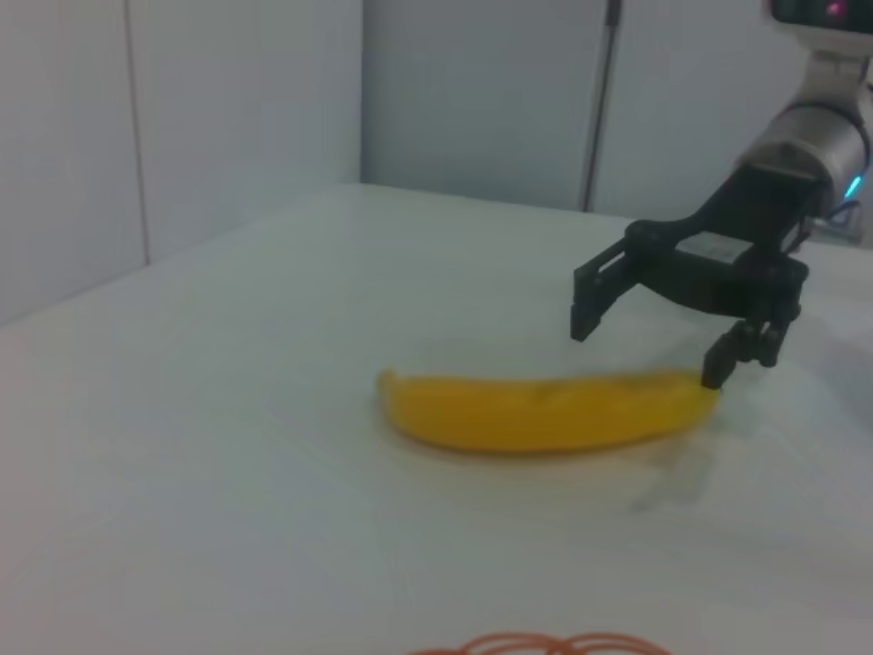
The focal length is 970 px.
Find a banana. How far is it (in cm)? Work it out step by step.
Position in the image: (453, 413)
Edges: (384, 412), (711, 412)
Size in the image = 711 - 384 = 327 px
True size ~ 17.8 cm
Depth = focal length * true size / size in the image = 970 * 17.8 / 327 = 52.8 cm
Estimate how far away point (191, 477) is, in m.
0.482
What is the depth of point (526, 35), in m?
0.970
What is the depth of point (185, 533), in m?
0.437
